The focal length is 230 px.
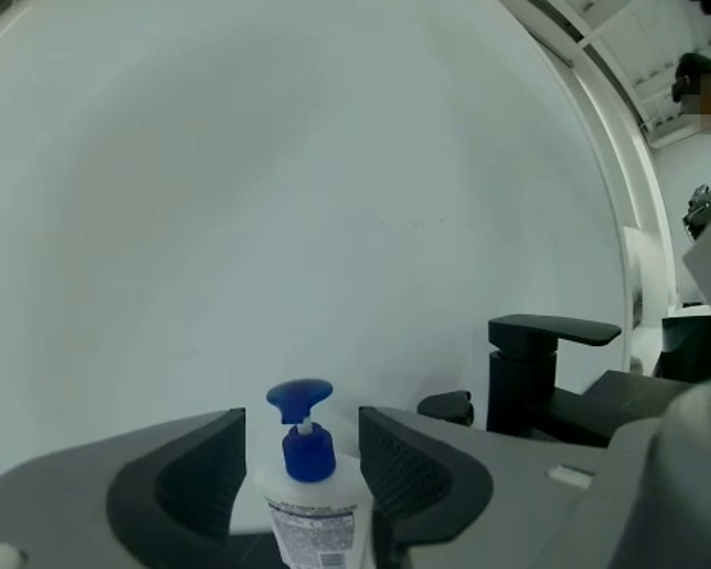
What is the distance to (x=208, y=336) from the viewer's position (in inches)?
5.70

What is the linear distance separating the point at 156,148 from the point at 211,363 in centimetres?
19.4

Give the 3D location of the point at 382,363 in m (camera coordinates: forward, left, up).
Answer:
(0.189, -0.024, -0.066)

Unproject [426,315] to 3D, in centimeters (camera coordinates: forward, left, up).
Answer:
(20.6, -6.4, -2.7)

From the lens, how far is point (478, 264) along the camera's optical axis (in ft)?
0.763

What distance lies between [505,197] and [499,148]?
0.075 m

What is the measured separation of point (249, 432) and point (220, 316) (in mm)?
97

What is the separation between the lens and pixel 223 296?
15.1 centimetres

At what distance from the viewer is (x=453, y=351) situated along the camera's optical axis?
0.214 m

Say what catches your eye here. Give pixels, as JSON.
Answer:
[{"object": "small clear pump bottle", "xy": [319, 523]}]

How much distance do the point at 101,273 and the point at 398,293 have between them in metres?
0.252

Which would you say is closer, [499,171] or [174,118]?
[174,118]

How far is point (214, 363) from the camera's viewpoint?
14.4cm

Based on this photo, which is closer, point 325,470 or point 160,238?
point 325,470

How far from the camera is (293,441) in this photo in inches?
3.96

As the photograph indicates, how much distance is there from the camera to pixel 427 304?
20.7 centimetres

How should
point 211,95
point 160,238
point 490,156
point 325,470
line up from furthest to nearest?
point 490,156, point 211,95, point 160,238, point 325,470

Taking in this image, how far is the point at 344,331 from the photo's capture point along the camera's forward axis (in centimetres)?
18.0
